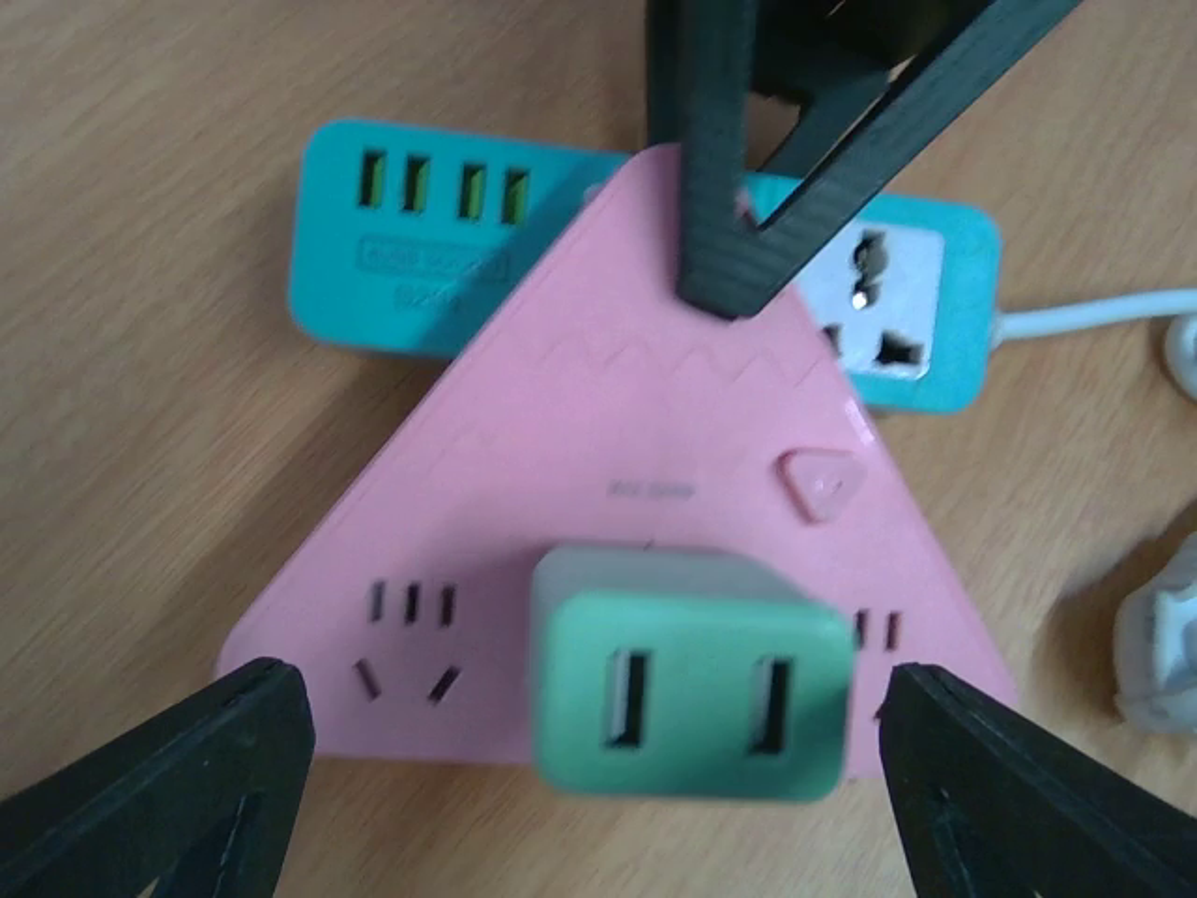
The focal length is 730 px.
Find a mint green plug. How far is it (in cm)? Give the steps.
Pixel: (692, 678)
Edge pixels: (532, 668), (850, 678)
Size in the image = √((850 − 532)² + (678 − 668)²) = 318 px
Actual size ≈ 4.0 cm
Distance from the camera = focal length × actual size ÷ size in the image = 730 × 4.0 ÷ 318 = 9.2 cm
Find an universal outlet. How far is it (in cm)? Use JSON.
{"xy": [421, 223], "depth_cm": 15.8}
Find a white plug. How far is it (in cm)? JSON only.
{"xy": [1156, 618], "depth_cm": 16.9}
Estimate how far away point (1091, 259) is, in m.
0.221
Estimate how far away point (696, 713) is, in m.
0.090
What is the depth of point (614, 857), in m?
0.161
